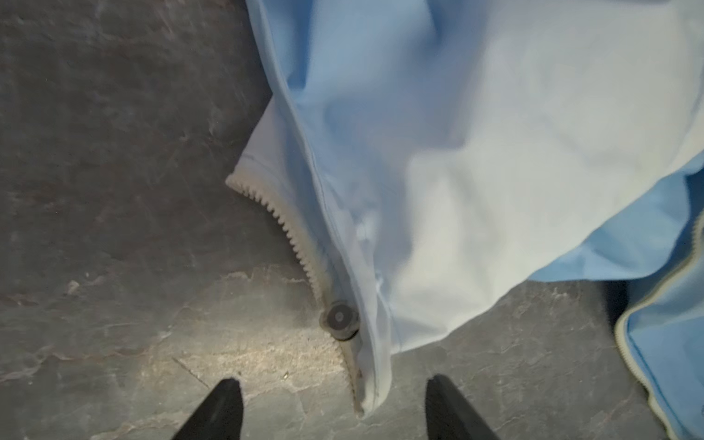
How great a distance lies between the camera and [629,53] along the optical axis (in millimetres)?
120

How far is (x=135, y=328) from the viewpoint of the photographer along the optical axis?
142 mm

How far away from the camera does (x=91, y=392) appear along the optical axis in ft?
0.446

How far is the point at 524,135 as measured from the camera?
0.117 metres

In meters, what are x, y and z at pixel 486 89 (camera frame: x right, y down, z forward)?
(0.047, -0.043, 0.114)

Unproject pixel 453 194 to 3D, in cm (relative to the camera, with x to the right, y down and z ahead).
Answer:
(3.7, -0.9, 11.9)

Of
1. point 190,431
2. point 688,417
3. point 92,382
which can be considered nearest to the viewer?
point 190,431

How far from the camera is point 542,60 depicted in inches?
4.53

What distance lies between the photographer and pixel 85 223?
0.429 ft

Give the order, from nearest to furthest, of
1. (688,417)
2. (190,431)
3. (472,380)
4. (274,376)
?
(190,431), (274,376), (472,380), (688,417)

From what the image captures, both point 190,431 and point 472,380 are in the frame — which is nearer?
point 190,431

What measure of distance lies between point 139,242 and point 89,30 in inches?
3.51

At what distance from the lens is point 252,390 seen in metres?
0.168

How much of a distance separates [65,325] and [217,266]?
6.8 centimetres

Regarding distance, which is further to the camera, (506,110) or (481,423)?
(506,110)

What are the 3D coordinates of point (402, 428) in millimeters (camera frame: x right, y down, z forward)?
(33, 131, 214)

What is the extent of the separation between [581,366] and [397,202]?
11.20 inches

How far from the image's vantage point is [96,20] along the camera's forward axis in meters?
0.128

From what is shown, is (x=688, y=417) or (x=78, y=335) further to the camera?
(x=688, y=417)

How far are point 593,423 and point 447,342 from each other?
0.202m

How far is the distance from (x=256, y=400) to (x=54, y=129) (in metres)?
0.156

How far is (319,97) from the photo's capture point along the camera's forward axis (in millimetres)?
127
